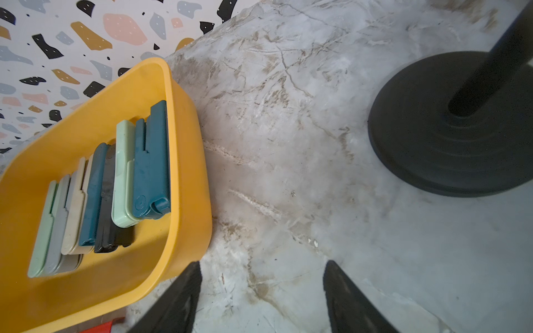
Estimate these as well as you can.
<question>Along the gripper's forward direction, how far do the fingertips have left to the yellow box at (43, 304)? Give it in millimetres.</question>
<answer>About 89 millimeters.</answer>
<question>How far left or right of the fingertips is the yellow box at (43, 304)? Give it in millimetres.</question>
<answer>312 millimeters left, approximately.</answer>
